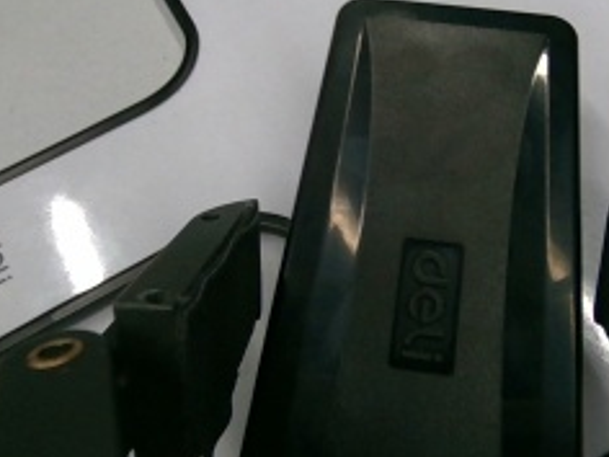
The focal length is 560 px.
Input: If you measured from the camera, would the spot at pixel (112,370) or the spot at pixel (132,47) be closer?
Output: spot at pixel (112,370)
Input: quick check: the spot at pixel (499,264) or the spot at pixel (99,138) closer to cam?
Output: spot at pixel (499,264)
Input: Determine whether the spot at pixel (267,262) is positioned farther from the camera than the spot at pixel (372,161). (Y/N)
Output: Y.
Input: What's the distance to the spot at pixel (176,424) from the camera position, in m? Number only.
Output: 0.069
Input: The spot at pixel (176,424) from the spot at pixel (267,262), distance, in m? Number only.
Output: 0.060
